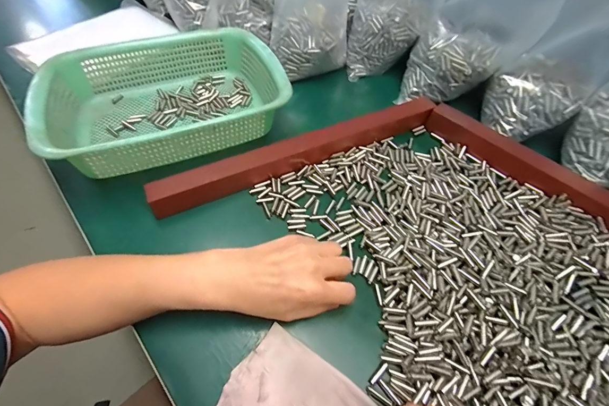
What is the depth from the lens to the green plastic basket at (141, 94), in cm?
42.7
